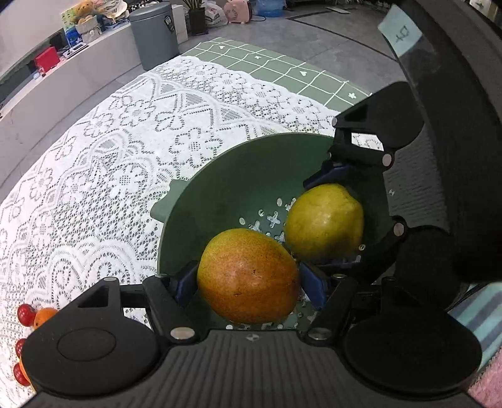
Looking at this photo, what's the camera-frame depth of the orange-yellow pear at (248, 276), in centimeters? 11.6 centimeters.
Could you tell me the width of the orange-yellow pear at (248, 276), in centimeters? 5.9 centimeters.
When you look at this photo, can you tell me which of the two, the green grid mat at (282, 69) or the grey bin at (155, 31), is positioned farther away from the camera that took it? The grey bin.
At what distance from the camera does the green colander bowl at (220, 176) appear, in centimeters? 17.5 centimeters.
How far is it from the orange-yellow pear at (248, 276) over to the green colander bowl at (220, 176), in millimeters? 86 millimeters.
